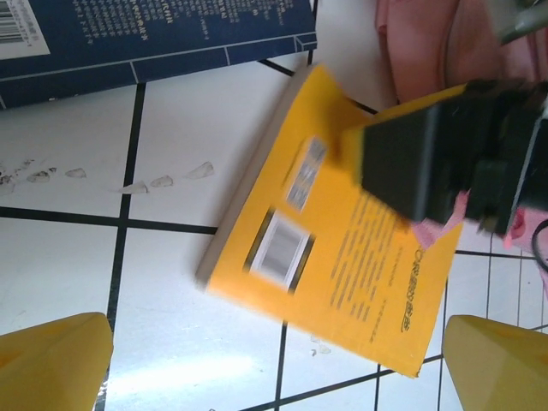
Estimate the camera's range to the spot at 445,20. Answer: About 219 mm from the camera.
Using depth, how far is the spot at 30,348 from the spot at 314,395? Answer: My estimate is 193 mm.
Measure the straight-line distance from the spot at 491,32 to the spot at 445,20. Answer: Close to 30 mm.
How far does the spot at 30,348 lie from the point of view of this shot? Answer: 70 mm from the camera.
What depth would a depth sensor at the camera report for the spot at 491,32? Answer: I'd estimate 202 mm.
